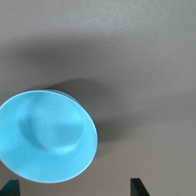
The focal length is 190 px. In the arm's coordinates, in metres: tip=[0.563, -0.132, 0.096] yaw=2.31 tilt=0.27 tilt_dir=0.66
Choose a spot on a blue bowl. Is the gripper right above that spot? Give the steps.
Blue bowl: pixel (43, 142)
Going straight down, the gripper lands at: (80, 129)
Offset right in the picture ≈ -0.051 m
Offset up in the picture ≈ -0.019 m
Picture right, in the arm's axes = (cos(yaw), sin(yaw)) = (cos(2.31), sin(2.31)) = (-0.674, 0.739)
Picture up, in the arm's axes = (-sin(yaw), cos(yaw)) = (-0.739, -0.674)
Move = offset right * picture right + offset up * picture up = -0.051 * (-0.674, 0.739) + (-0.019) * (-0.739, -0.674) = (0.048, -0.025) m
Goal = tip + move = (0.563, -0.132) + (0.048, -0.025) = (0.611, -0.157) m
Length of the move = sqrt(0.048^2 + (-0.025)^2) = 0.054 m
Lined up (within 0.02 m)? 0.054 >= 0.02, so no
